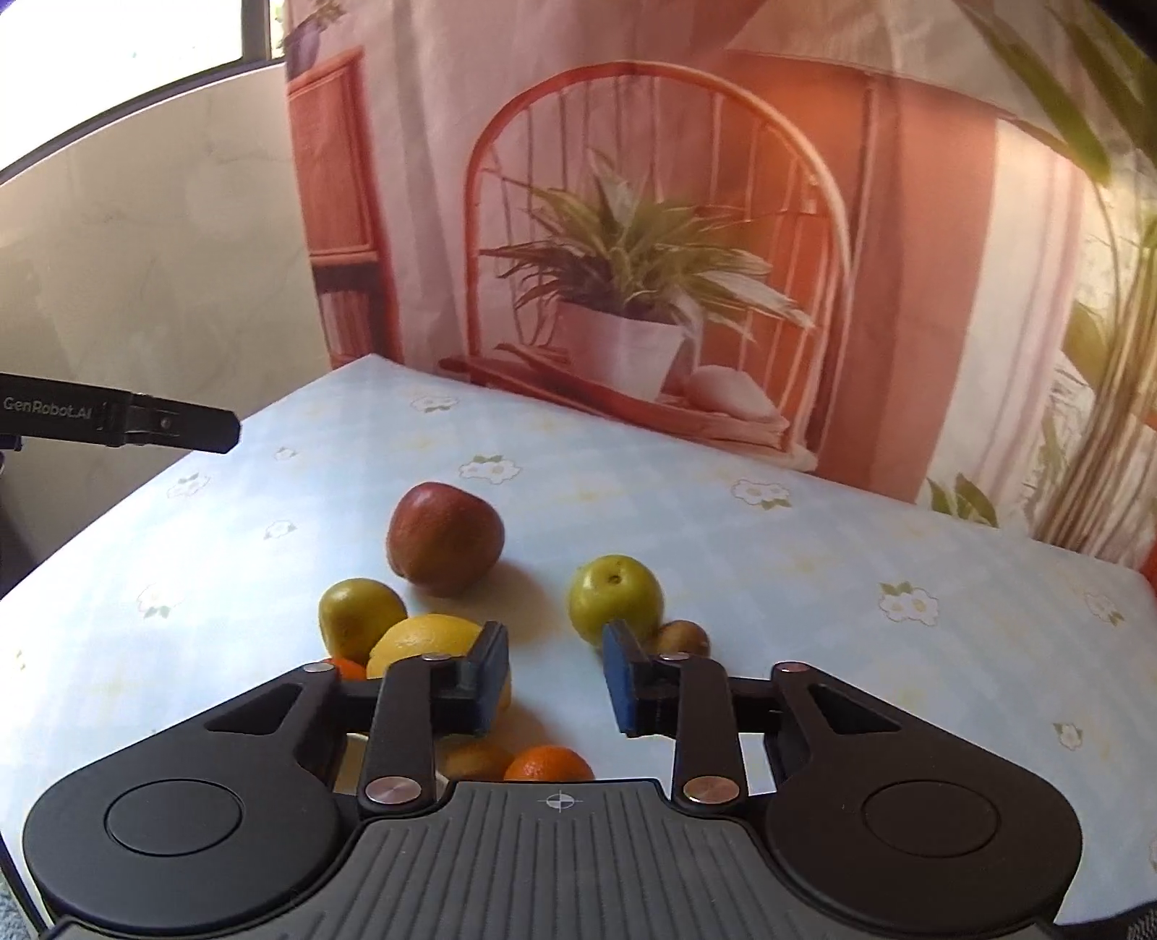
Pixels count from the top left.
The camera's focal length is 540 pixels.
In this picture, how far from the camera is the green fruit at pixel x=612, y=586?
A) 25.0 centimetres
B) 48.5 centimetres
A
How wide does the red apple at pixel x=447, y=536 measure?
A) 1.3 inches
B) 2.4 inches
B
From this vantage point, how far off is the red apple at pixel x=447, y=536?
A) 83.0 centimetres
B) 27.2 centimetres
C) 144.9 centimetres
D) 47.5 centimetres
B
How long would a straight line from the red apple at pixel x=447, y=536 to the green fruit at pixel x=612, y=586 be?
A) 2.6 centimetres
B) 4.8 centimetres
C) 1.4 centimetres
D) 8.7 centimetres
D
